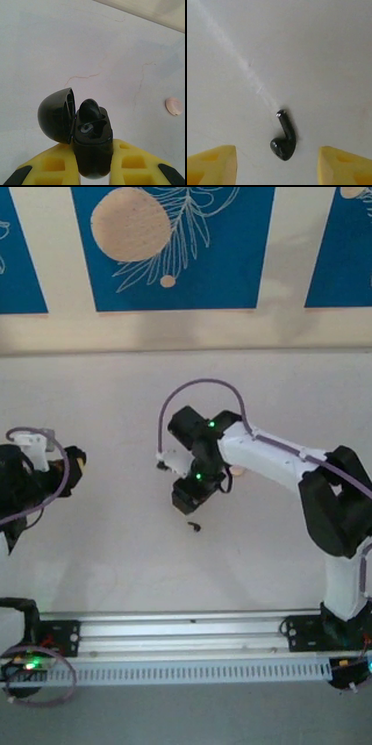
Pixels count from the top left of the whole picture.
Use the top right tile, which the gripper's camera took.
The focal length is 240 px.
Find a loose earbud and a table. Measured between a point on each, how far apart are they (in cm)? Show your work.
Loose earbud: at (284, 139), depth ≈ 15.6 cm
Table: at (354, 16), depth ≈ 12.3 cm
Gap across the image ≈ 8.1 cm
Depth gap = 15.6 - 12.3 = 3.3 cm
Total distance = √(gap across the image² + depth gap²) = √(8.1² + 3.3²) = 8.7 cm
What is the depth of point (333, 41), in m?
0.130
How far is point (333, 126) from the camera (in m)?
0.146
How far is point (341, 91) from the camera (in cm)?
13.8
